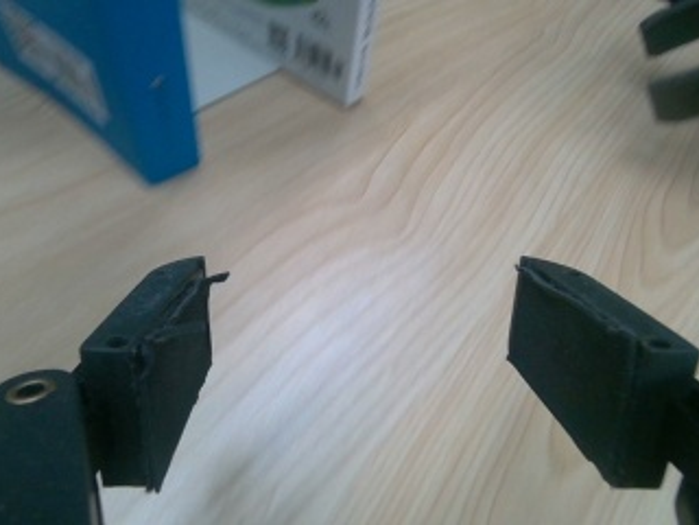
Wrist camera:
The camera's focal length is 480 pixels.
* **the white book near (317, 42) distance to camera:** 9.3 in
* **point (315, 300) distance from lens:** 7.1 in
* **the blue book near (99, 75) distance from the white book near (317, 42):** 4.4 in
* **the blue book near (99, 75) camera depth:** 6.5 in
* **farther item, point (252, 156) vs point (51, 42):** point (252, 156)
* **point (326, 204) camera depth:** 8.3 in
